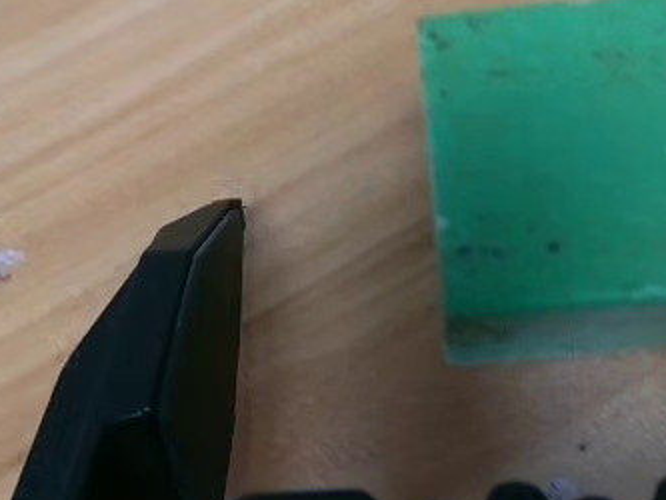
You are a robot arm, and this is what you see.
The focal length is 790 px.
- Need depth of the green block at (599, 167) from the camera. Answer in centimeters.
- ~9.1 cm.
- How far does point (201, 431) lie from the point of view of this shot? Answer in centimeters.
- ~9.2 cm.
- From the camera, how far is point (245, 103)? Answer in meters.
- ~0.146 m.
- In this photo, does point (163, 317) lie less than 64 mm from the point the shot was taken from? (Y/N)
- N.
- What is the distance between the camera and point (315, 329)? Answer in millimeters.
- ~131 mm.
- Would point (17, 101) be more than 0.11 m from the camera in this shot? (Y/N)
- Y.
